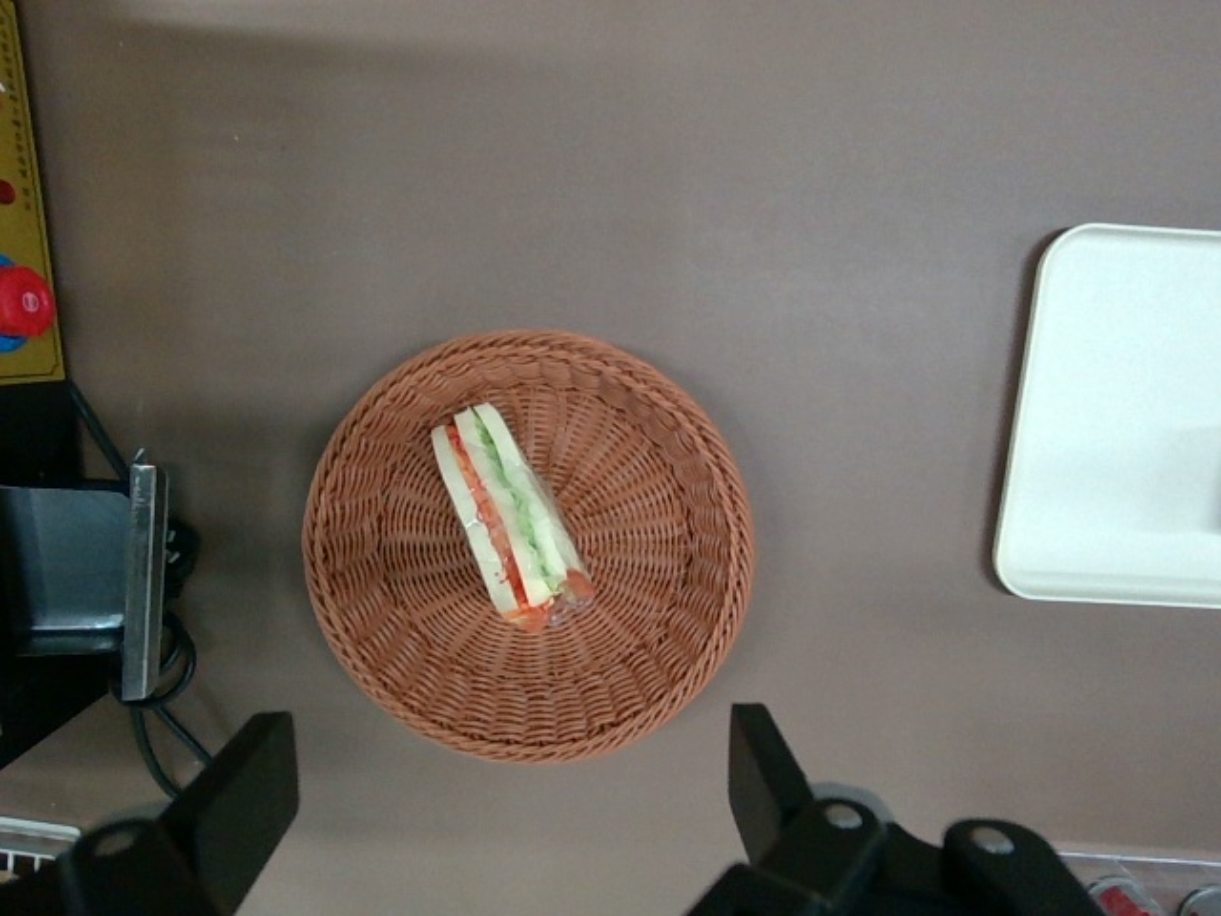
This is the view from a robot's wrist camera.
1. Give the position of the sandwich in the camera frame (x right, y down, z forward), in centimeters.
(-6.3, 2.4, 43.6)
